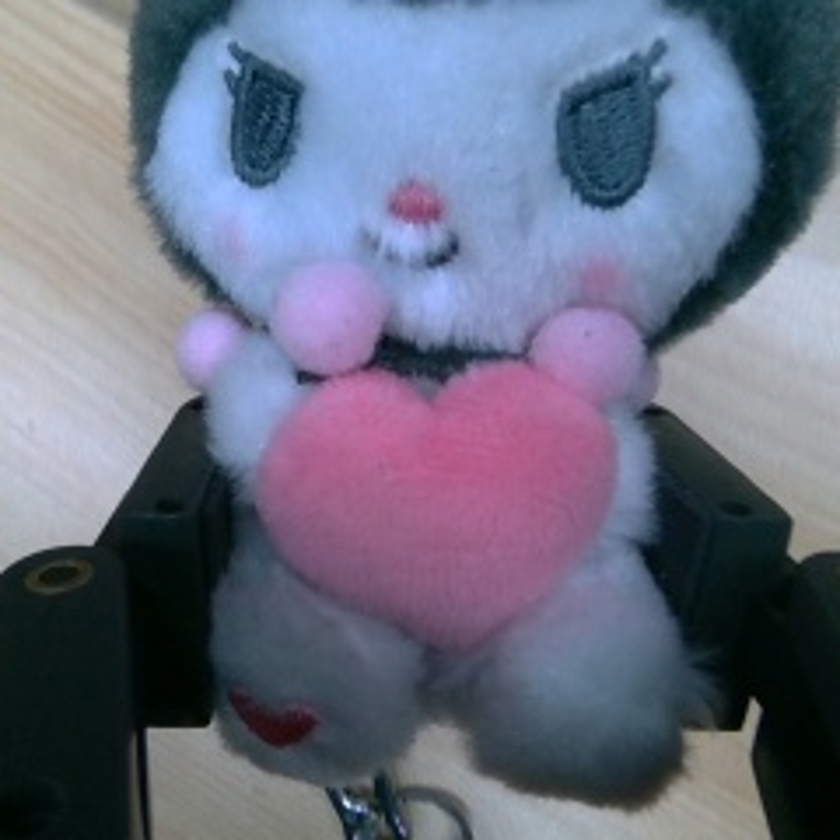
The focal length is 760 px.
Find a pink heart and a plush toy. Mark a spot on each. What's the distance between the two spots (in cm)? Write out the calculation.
Pink heart: at (432, 498), depth ≈ 6.7 cm
Plush toy: at (474, 187), depth ≈ 6.6 cm
Offset in the image plane ≈ 2.7 cm
Depth offset = 6.7 − 6.6 = 0.1 cm
Total distance = √(offset in the image plane² + depth offset²) = √(2.7² + 0.1²) = 2.7 cm
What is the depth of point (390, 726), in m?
0.07
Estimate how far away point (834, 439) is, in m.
0.20
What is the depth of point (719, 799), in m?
0.20
